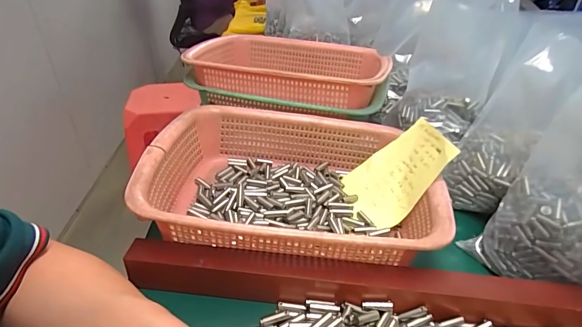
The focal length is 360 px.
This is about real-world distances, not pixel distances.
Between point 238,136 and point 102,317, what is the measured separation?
0.280 m

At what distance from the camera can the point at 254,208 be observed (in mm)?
395

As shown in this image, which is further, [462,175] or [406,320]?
[462,175]

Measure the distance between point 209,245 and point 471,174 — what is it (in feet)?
1.009

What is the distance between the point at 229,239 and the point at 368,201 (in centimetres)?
18.3

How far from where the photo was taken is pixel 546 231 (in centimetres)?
31.2

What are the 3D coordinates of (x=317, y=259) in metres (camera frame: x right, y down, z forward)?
(0.023, 0.086, 0.326)

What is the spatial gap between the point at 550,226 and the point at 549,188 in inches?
1.60

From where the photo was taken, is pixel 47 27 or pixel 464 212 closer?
pixel 464 212

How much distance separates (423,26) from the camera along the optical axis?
1.908ft

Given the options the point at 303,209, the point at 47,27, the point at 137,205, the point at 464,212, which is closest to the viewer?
the point at 137,205

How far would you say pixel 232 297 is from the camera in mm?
328

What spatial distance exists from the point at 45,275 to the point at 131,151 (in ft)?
3.847

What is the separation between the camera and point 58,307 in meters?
0.264

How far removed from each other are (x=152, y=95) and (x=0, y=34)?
0.509 m

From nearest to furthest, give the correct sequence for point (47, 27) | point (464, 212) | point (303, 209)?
point (303, 209) → point (464, 212) → point (47, 27)

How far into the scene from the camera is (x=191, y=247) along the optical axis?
0.325 m

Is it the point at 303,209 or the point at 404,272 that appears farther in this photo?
the point at 303,209

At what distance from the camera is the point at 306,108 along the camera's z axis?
49.4 cm

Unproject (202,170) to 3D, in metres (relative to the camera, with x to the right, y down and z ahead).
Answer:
(-0.115, 0.009, 0.472)

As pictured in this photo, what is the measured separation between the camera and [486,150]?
0.414 meters

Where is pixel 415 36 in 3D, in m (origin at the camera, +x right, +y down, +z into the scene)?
(0.198, -0.201, 0.577)

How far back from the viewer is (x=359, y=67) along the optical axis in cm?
64.7
